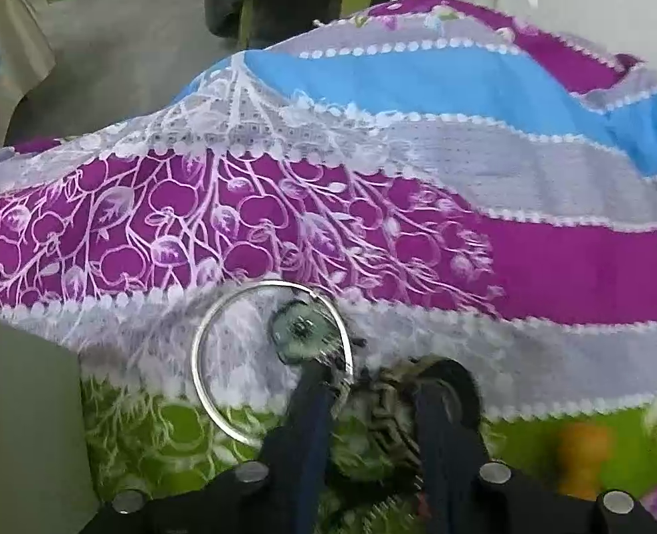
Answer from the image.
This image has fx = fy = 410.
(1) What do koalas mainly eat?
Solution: Eucalyptus leaves
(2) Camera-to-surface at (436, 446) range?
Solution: 0.088 m
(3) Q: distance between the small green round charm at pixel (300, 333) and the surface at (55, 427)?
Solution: 0.104 m
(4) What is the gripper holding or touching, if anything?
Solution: It seems to be at a silver ring with a greenish round piece, though it's unclear whether it has a firm grip.
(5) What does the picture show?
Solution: A dark gripper reaches over a cloth with purple, blue, grey and green stripes and white floral patterns, with a silver ring and a greenish round piece near its fingers.
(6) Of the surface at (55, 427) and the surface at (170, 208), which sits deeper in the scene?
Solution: the surface at (170, 208)
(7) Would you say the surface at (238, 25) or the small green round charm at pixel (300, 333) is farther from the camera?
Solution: the surface at (238, 25)
